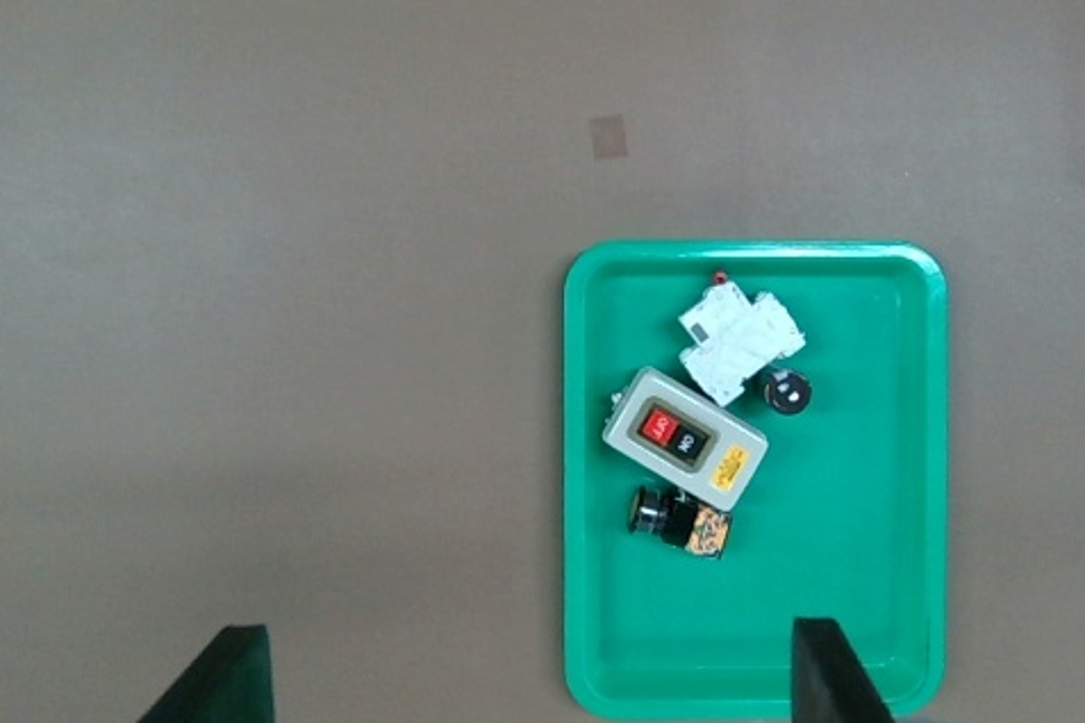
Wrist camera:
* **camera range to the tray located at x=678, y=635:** 0.63 m
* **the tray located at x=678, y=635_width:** 0.26 m
